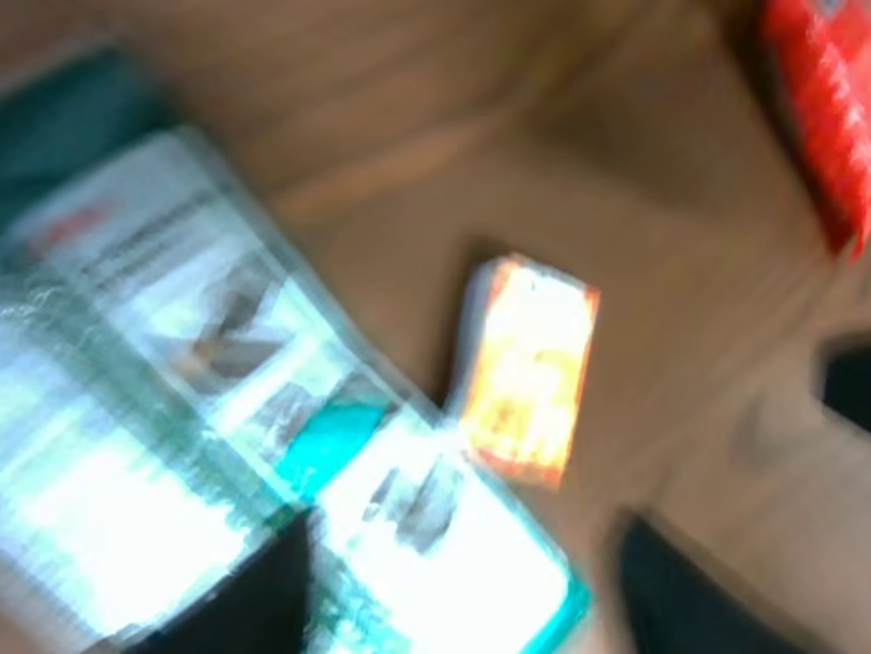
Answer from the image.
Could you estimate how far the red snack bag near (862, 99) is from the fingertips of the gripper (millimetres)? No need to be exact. about 320 mm
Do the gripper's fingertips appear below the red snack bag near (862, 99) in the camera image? yes
